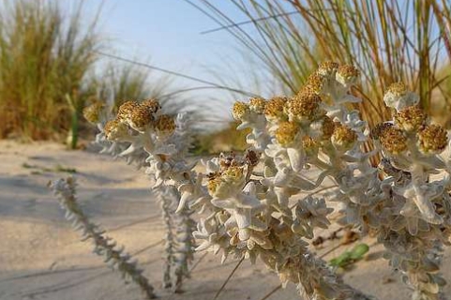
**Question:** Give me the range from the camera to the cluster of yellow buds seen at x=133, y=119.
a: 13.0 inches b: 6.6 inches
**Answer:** b

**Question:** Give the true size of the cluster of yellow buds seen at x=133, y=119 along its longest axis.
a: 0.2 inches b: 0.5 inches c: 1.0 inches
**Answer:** c

